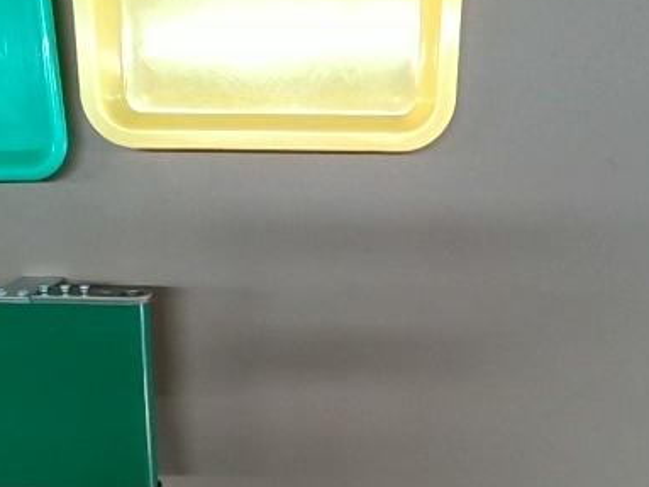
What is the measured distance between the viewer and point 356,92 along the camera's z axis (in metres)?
0.495

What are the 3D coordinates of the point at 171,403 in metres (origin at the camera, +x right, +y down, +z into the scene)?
(-0.128, 0.134, 0.540)

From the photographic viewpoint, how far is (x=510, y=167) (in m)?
0.504

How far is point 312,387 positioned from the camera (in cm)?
53.6

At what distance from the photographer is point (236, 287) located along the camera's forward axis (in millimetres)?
522

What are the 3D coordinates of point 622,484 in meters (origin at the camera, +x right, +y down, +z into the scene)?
(0.258, 0.208, 0.548)

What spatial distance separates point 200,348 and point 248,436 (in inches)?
3.42

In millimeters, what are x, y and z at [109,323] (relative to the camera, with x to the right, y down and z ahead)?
(-152, 56, 459)

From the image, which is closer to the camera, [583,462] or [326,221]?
[326,221]

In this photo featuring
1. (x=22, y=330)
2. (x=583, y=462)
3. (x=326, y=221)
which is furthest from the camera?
(x=583, y=462)

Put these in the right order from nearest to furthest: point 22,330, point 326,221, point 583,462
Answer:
point 22,330, point 326,221, point 583,462

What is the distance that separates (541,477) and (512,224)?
22.2 cm

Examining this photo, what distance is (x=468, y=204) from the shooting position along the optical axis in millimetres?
509

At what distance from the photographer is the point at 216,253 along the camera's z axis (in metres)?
0.518

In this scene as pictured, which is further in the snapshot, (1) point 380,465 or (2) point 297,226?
(1) point 380,465

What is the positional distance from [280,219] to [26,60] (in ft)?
0.717

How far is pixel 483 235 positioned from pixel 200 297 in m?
0.229

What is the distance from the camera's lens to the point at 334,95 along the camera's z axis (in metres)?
0.495

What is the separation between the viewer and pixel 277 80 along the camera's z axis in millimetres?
494

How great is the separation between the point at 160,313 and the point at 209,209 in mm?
94

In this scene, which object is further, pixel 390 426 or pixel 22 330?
pixel 390 426

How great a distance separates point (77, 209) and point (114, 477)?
8.18 inches

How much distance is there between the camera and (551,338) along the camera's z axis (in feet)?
1.729
